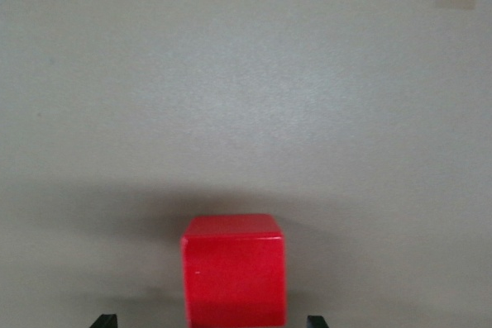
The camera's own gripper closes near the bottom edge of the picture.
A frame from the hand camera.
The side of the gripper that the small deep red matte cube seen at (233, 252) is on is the right.
